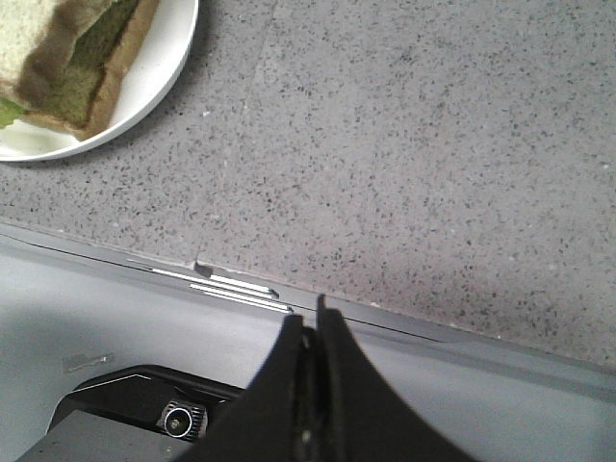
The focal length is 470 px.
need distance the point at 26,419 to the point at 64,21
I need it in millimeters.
Somewhere around 927 mm.

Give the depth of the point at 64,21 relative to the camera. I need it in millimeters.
224 mm or so.

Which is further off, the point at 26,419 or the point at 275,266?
The point at 26,419 is deeper.

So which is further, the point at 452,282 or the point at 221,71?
The farther one is the point at 221,71.

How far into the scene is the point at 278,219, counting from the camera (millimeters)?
254 mm from the camera.

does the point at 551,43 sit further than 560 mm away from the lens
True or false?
False

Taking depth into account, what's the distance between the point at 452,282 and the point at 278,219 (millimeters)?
95 mm or so.

